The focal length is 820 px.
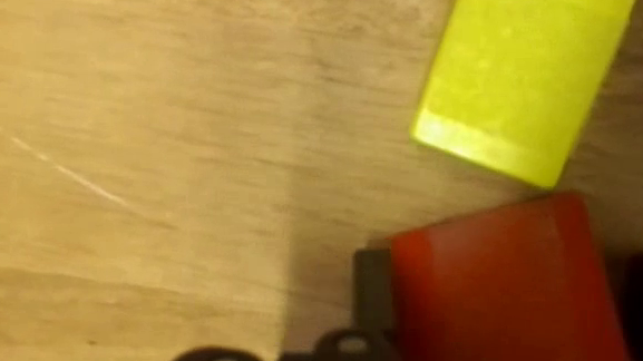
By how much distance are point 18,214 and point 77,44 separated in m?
0.042

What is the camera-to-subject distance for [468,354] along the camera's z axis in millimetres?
146

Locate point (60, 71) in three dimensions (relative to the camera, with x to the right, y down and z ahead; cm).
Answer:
(-5.5, -2.3, 18.1)

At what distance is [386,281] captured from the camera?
0.147 m

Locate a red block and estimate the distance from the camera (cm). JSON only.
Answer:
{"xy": [509, 309], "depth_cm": 14.8}

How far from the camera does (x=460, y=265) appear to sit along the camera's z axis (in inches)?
6.08

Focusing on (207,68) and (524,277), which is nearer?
(524,277)

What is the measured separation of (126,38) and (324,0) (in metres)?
0.043

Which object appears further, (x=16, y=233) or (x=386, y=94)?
(x=16, y=233)

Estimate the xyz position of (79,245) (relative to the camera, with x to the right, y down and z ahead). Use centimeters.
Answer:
(-5.5, 1.5, 18.9)

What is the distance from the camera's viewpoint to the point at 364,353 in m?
0.120

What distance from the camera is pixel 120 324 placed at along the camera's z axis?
0.191m

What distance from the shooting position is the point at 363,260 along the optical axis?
6.17 inches

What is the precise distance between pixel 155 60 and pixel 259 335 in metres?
0.064

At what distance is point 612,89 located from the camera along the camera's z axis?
0.155m

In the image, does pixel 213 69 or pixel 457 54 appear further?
pixel 213 69

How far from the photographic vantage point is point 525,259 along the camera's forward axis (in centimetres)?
15.1

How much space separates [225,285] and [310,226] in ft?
0.080
